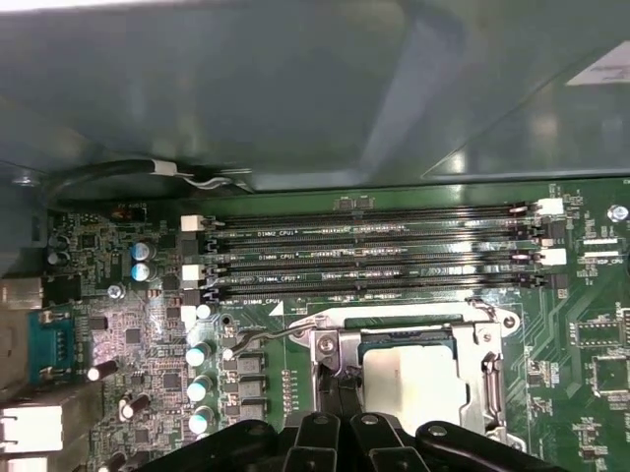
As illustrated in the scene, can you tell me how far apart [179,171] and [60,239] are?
81 millimetres

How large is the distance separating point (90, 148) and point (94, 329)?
0.101m

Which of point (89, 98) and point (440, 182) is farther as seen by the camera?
point (440, 182)

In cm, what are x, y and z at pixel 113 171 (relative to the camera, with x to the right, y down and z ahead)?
(-6.3, -2.2, 12.3)

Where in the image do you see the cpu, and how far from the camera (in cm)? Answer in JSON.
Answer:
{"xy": [409, 378], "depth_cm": 16.7}

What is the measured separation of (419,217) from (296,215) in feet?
0.181

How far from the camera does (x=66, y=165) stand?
120mm

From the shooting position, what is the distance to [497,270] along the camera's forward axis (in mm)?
173

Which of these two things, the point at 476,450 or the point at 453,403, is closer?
the point at 476,450

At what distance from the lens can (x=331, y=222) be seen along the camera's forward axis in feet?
0.579

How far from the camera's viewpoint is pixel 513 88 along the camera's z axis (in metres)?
0.078

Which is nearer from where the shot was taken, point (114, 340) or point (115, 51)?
point (115, 51)

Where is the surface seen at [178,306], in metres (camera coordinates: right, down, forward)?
(-0.062, 0.030, 0.178)

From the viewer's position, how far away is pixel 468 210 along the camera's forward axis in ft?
0.572

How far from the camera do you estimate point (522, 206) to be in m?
0.168

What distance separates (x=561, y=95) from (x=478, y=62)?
2.8cm

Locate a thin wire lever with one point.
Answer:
[267, 337]

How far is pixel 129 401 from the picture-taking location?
170 millimetres

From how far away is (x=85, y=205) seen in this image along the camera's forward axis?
16.0cm
